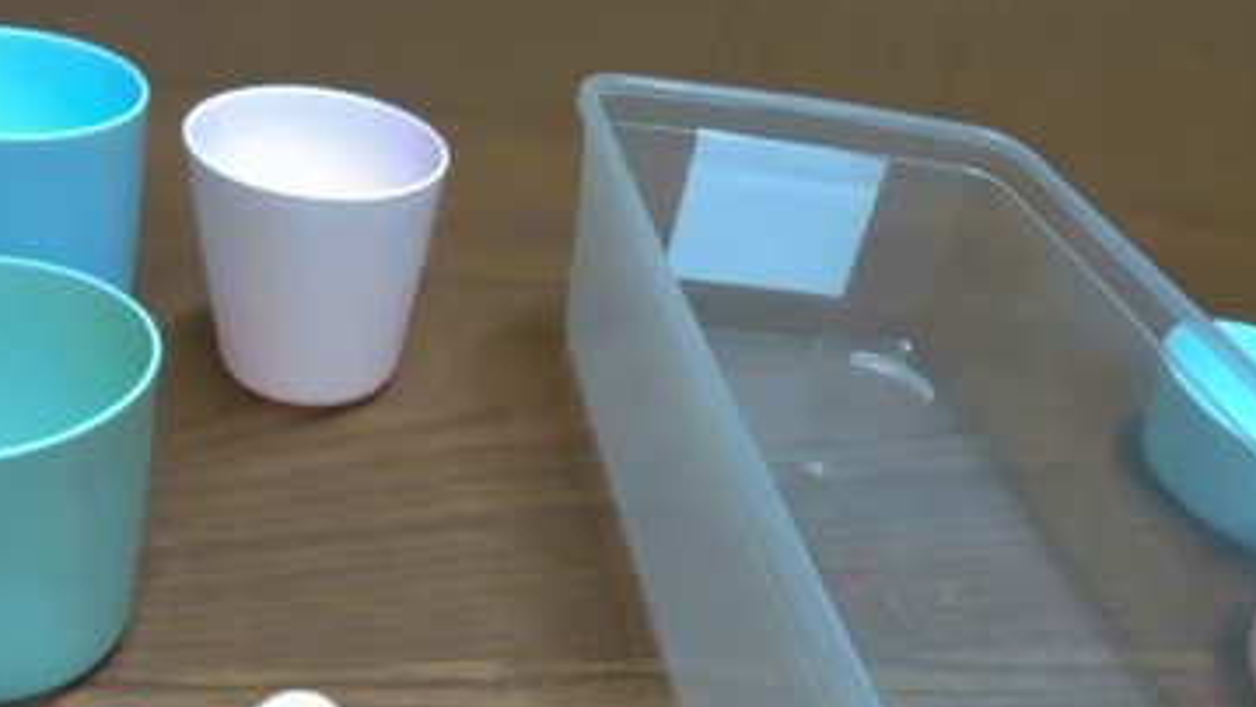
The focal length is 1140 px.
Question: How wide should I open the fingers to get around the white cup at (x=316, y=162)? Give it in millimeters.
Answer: About 63 mm, judging by the image.

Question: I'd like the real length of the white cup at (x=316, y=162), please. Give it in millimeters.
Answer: Roughly 102 mm at its longest.

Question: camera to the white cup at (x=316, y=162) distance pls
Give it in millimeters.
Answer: Close to 373 mm.

